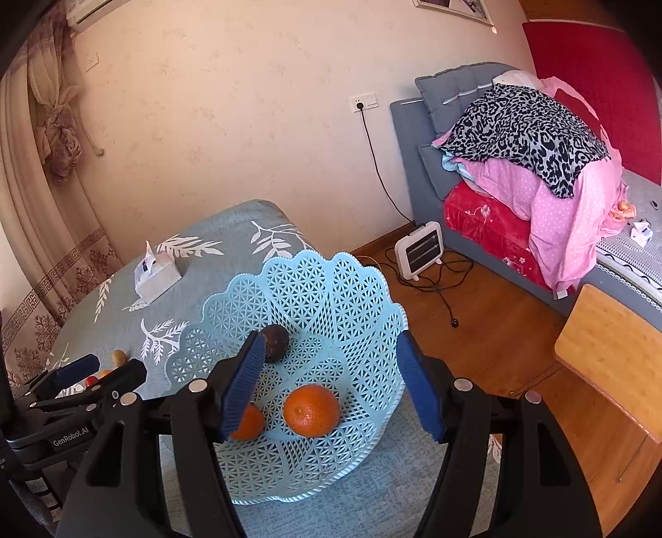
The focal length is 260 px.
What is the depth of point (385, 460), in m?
0.125
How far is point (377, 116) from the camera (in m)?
1.235
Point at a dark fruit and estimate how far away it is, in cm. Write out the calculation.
Pixel: (277, 337)
Edges: (272, 324), (279, 360)
Span in pixels = √((279 − 272)² + (360 − 324)²) = 37 px
Real span ≈ 3.3 cm
Depth = focal length × real span ÷ span in pixels = 260 × 3.3 ÷ 37 = 23.2 cm
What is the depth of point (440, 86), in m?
1.018
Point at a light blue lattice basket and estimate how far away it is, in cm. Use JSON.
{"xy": [339, 314], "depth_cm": 22.2}
